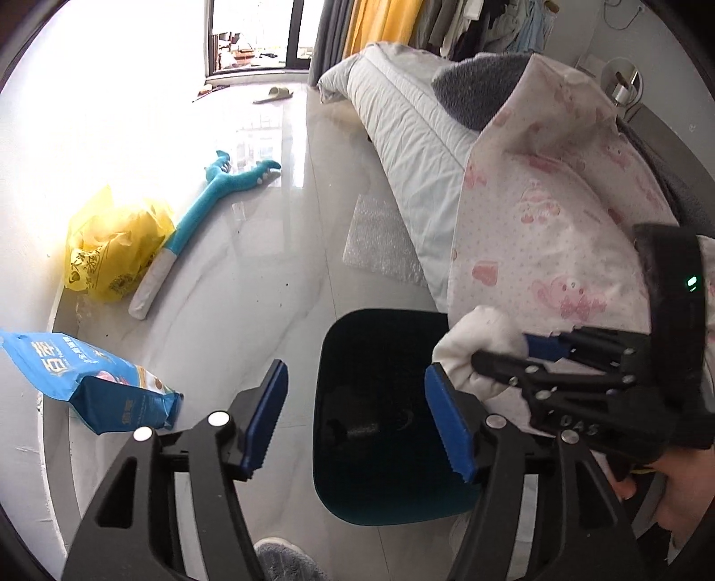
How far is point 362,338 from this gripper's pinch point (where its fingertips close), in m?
0.144

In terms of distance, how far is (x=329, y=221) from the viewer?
2.439ft

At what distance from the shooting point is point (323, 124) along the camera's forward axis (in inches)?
42.16

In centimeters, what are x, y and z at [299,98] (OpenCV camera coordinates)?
(-31.9, -112.8, 124.6)

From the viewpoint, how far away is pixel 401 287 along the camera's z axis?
0.666 m

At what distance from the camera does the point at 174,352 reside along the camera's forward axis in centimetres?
48.3

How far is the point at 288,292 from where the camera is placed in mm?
610

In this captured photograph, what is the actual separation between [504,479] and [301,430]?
0.482 metres

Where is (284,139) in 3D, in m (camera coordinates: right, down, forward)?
(-0.288, -0.633, 0.957)

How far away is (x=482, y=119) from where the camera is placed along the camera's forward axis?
0.282m

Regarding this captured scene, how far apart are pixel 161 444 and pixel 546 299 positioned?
1.008 ft

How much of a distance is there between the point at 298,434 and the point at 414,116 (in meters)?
0.660

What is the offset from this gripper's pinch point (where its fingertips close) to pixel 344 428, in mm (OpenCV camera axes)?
(-10, 85, 98)

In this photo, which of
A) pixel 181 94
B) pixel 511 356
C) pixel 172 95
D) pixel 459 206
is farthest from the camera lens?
pixel 181 94

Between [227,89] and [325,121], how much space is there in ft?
2.906

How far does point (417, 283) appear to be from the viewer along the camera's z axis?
0.680m

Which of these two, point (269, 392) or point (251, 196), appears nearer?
point (269, 392)

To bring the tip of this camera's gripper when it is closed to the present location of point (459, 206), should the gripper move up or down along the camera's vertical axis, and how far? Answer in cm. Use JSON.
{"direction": "up", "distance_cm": 14.2}

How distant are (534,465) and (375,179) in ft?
3.090

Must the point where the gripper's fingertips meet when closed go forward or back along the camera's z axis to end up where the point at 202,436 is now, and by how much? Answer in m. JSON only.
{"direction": "back", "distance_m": 0.066}

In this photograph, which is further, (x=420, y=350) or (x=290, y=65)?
(x=290, y=65)

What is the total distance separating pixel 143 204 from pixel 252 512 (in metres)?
0.711

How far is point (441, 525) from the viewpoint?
0.383m

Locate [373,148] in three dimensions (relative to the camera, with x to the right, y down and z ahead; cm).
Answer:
(7.2, -60.3, 100.4)

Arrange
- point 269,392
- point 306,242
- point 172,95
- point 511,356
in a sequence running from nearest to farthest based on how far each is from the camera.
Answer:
point 269,392, point 511,356, point 306,242, point 172,95

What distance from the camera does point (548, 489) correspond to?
51mm

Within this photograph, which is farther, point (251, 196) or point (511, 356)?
point (251, 196)
